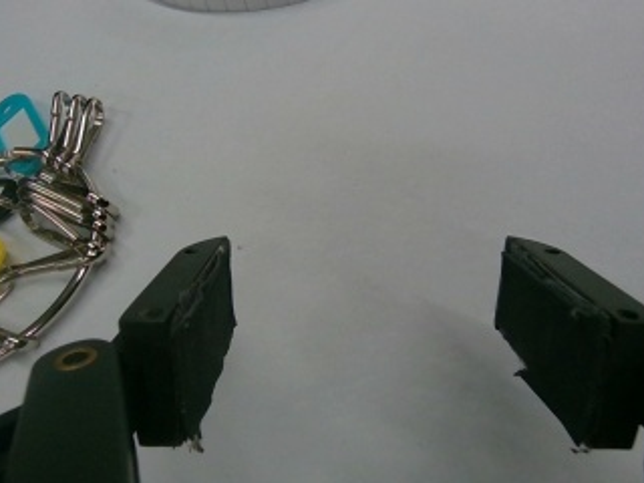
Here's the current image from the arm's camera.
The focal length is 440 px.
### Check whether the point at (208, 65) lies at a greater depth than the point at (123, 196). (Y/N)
Y.

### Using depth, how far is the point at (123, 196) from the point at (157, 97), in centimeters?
I get 5.2 cm.

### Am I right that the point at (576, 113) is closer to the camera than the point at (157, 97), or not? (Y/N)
Y.

